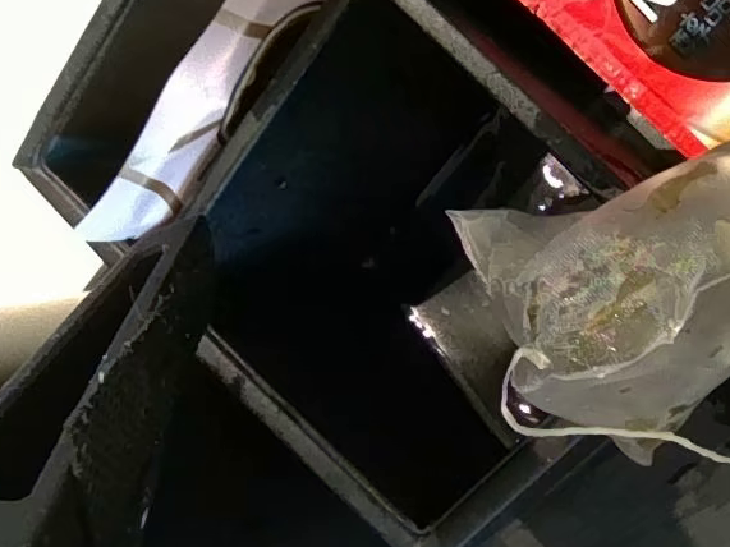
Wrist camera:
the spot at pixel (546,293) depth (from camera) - 11.8 centimeters
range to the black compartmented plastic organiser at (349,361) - 19.4 centimeters
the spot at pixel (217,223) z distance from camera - 17.1 centimeters
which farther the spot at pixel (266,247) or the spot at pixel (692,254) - The spot at pixel (266,247)
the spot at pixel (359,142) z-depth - 18.2 centimeters
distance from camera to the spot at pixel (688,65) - 15.9 centimeters
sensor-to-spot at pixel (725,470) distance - 19.1 centimeters
